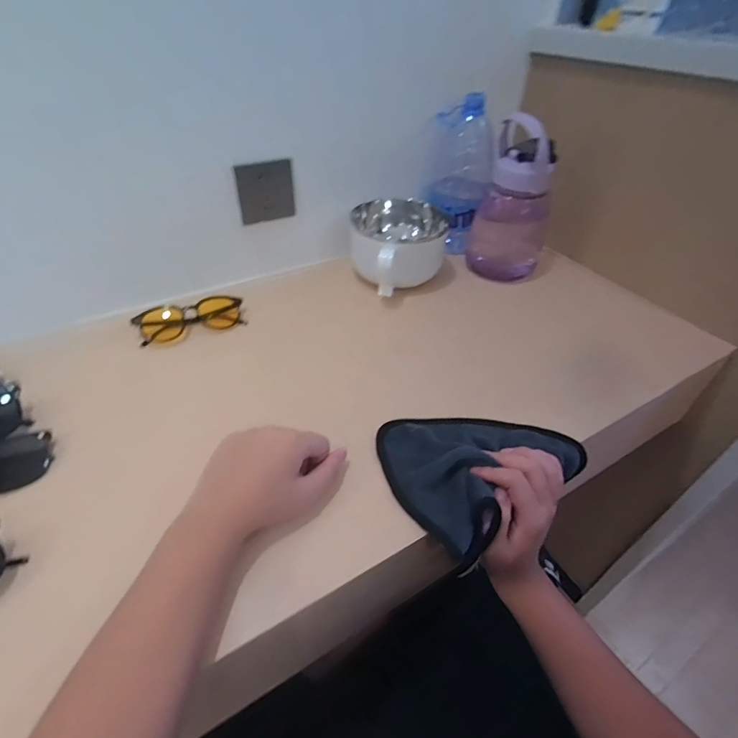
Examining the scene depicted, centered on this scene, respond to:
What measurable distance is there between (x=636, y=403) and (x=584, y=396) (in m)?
0.084

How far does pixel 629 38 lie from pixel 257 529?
2.628 ft

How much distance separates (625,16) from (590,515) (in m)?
0.981

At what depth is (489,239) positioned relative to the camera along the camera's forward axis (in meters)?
0.778

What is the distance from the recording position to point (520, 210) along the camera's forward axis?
682mm

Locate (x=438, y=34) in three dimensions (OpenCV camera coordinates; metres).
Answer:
(0.114, -0.552, 0.702)

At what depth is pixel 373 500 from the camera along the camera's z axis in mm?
412

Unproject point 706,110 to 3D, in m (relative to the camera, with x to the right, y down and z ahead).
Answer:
(0.437, -0.335, 0.552)

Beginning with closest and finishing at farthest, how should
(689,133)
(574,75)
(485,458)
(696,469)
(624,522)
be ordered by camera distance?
1. (485,458)
2. (689,133)
3. (574,75)
4. (696,469)
5. (624,522)

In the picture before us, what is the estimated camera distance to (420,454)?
439mm

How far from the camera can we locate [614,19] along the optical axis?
0.605 m

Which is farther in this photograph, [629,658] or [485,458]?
[629,658]

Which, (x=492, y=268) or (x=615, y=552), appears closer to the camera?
(x=492, y=268)

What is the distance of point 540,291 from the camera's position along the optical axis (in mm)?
730

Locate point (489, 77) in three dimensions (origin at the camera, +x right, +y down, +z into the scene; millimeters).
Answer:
(223, -541, 790)

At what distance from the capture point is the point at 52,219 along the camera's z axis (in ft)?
1.833

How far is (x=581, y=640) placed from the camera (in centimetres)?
41.2

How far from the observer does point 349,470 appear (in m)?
0.429

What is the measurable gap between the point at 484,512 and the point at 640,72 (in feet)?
2.023

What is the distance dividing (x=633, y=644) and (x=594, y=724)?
105.2 cm

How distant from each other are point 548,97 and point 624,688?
0.823 metres

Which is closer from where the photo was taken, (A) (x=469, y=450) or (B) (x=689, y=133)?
(A) (x=469, y=450)

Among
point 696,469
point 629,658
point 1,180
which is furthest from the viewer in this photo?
point 629,658
